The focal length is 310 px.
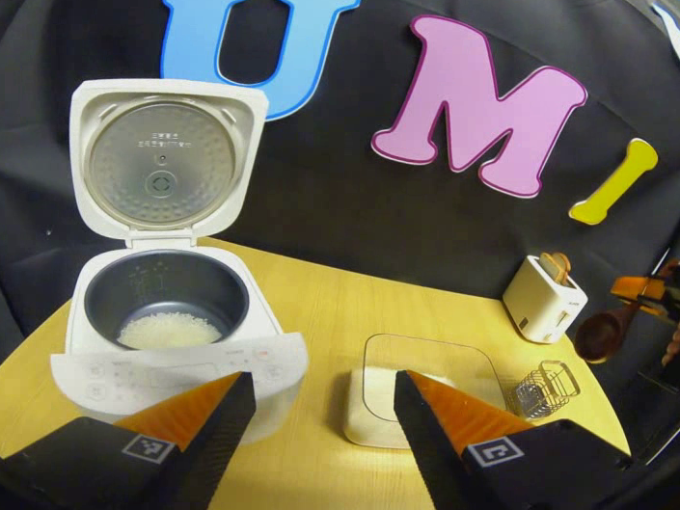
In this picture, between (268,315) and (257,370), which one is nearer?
(257,370)

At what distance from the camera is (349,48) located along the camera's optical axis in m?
0.375

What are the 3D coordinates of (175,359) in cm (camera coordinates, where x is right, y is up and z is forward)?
(-12.9, -9.6, 20.8)

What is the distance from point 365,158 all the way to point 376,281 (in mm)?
351

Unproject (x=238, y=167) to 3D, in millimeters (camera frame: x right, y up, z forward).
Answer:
(-135, 133, 382)

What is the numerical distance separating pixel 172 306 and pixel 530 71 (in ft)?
2.418

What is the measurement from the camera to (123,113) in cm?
24.9

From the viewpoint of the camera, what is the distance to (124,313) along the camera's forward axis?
0.362 metres

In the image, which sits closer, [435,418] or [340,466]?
[435,418]

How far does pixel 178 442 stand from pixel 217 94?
0.363 m

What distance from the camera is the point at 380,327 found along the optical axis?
599 mm

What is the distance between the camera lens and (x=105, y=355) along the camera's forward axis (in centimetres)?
18.2

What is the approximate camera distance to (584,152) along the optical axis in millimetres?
437

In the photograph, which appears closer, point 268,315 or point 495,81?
point 268,315

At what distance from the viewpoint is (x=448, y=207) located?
1.896ft

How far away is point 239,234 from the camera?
2.176 ft

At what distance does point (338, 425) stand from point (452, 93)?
0.594 meters

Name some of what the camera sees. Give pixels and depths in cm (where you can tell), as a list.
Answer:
- wooden spoon (604, 333)
- chopstick holder (548, 390)
- rice cooker (175, 338): 38.1 cm
